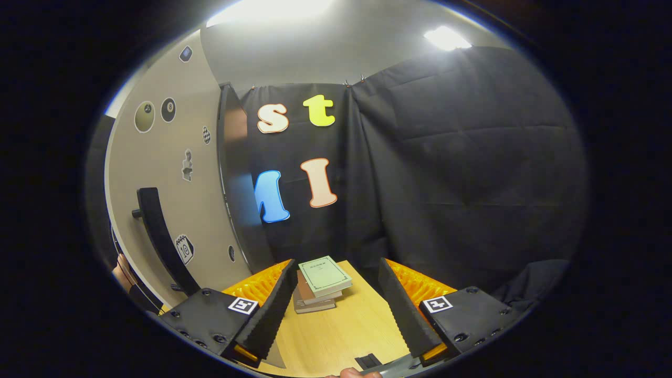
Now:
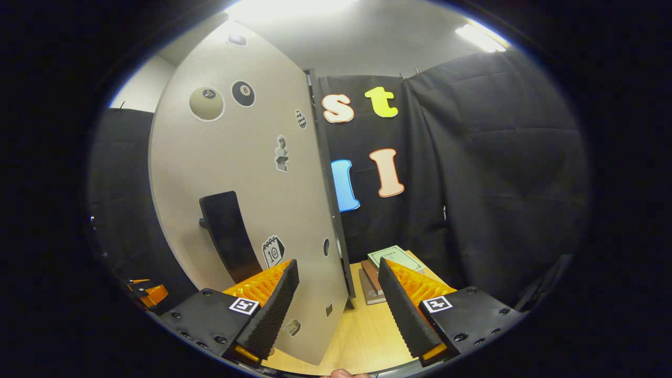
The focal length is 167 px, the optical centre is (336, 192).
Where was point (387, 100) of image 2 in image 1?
[325, 108]
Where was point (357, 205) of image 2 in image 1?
[287, 215]
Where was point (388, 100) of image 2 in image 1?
[326, 108]
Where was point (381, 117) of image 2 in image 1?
[317, 126]
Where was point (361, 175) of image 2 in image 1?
[291, 185]
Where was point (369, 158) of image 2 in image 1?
[300, 169]
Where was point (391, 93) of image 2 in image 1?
[331, 101]
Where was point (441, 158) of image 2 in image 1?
[376, 166]
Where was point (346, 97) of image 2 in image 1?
[283, 107]
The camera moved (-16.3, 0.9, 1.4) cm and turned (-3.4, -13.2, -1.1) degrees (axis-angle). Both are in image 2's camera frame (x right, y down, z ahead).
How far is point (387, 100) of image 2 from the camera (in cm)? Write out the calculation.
Match in image 1: (325, 108)
Lens distortion: too large to triangulate
Depth ≈ 84.9 cm
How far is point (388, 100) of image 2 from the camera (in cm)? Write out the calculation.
Match in image 1: (326, 108)
Lens distortion: too large to triangulate
Depth ≈ 84.9 cm
